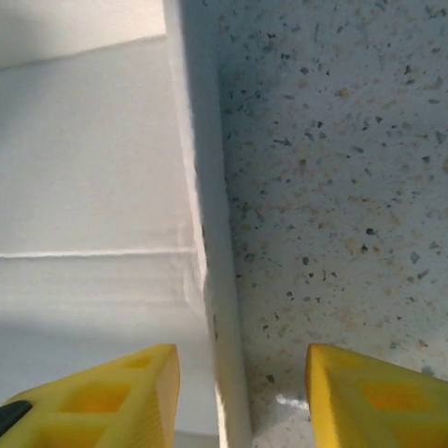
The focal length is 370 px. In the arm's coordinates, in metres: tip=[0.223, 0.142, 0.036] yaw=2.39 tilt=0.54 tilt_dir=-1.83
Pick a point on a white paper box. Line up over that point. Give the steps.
White paper box: pixel (84, 242)
Where the gripper would land: (264, 335)
Error right in the picture: about -0.065 m
Error up in the picture: about 0.030 m
Picture right, in the arm's axes = (cos(yaw), sin(yaw)) = (cos(2.39), sin(2.39)) = (-0.731, 0.683)
Picture up, in the arm's axes = (-sin(yaw), cos(yaw)) = (-0.683, -0.731)
Move = error right * picture right + error up * picture up = -0.065 * (-0.731, 0.683) + 0.030 * (-0.683, -0.731) = (0.027, -0.066) m
New position = tip + move = (0.223, 0.142) + (0.027, -0.066) = (0.250, 0.076) m
Length of the move = sqrt(0.027^2 + (-0.066)^2) = 0.071 m
Already lined up (within 0.02 m)? 0.071 >= 0.02, so no
